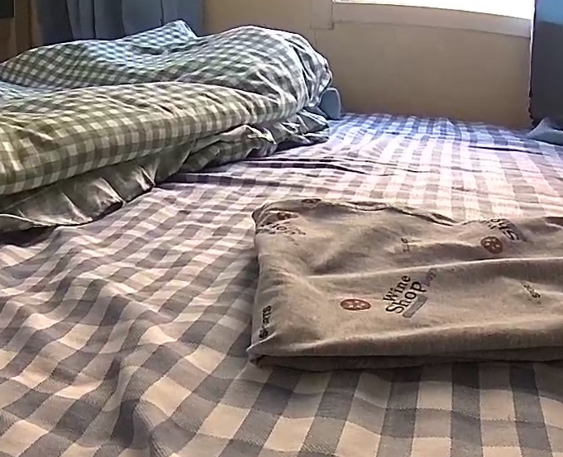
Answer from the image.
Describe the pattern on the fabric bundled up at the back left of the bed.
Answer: It has a small gingham-style check in a greenish grey and white.
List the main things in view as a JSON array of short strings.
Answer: ["bed", "checked bed sheet", "bundled checked cover", "folded printed cloth", "wall", "window", "curtains"]
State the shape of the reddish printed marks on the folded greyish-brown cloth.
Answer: The reddish printed marks are round.
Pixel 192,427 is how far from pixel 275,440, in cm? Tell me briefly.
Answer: I get 3.8 centimeters.
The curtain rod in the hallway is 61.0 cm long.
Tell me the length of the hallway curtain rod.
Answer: The hallway curtain rod is 61.0 cm long.
